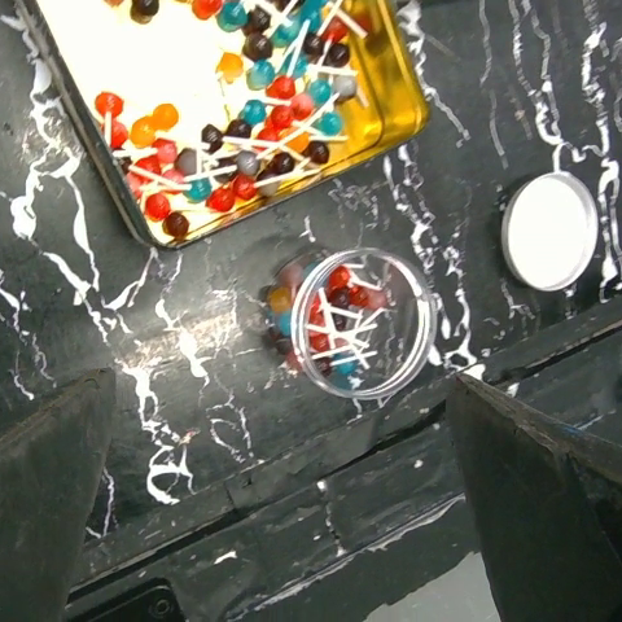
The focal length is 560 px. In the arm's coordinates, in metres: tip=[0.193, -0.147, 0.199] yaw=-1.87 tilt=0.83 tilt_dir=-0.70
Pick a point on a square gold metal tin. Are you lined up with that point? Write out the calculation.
Square gold metal tin: at (384, 122)
Going straight down, the gripper lands at: (156, 308)
Offset right in the picture ~ 0.139 m
Offset up in the picture ~ 0.111 m
Picture right, in the arm's axes = (cos(yaw), sin(yaw)) = (cos(-1.87), sin(-1.87)) = (-0.295, -0.956)
Picture up, in the arm's axes = (-sin(yaw), cos(yaw)) = (0.956, -0.295)
Move = offset right * picture right + offset up * picture up = 0.139 * (-0.295, -0.956) + 0.111 * (0.956, -0.295) = (0.065, -0.166) m
Target = tip + move = (0.193, -0.147) + (0.065, -0.166) = (0.258, -0.313) m
Length of the move = sqrt(0.065**2 + (-0.166)**2) = 0.178 m
Lined up (within 0.02 m)? 0.178 >= 0.02, so no
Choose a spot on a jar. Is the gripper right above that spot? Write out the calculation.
Jar: at (349, 297)
Going straight down, the gripper lands at: (156, 308)
Offset right in the picture ~ 0.115 m
Offset up in the picture ~ 0.004 m
Picture right, in the arm's axes = (cos(yaw), sin(yaw)) = (cos(-1.87), sin(-1.87)) = (-0.295, -0.956)
Picture up, in the arm's axes = (-sin(yaw), cos(yaw)) = (0.956, -0.295)
Move = offset right * picture right + offset up * picture up = 0.115 * (-0.295, -0.956) + 0.004 * (0.956, -0.295) = (-0.030, -0.111) m
Target = tip + move = (0.193, -0.147) + (-0.030, -0.111) = (0.163, -0.258) m
Length of the move = sqrt((-0.030)**2 + (-0.111)**2) = 0.115 m
Lined up (within 0.02 m)? 0.115 >= 0.02, so no
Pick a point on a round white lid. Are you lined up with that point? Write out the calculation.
Round white lid: at (551, 219)
Going straight down, the gripper lands at: (156, 308)
Offset right in the picture ~ 0.290 m
Offset up in the picture ~ 0.055 m
Picture right, in the arm's axes = (cos(yaw), sin(yaw)) = (cos(-1.87), sin(-1.87)) = (-0.295, -0.956)
Picture up, in the arm's axes = (-sin(yaw), cos(yaw)) = (0.956, -0.295)
Move = offset right * picture right + offset up * picture up = 0.290 * (-0.295, -0.956) + 0.055 * (0.956, -0.295) = (-0.033, -0.293) m
Target = tip + move = (0.193, -0.147) + (-0.033, -0.293) = (0.160, -0.440) m
Length of the move = sqrt((-0.033)**2 + (-0.293)**2) = 0.295 m
Lined up (within 0.02 m)? 0.295 >= 0.02, so no
